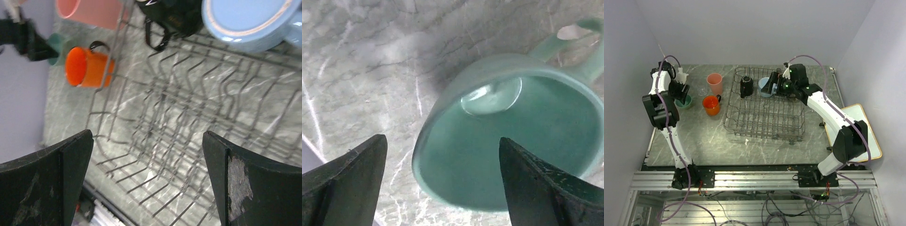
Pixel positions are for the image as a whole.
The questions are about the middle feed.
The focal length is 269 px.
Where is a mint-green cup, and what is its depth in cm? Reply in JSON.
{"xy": [520, 122], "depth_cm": 16.9}
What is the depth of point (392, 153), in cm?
21.3
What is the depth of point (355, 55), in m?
0.16
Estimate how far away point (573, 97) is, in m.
0.12
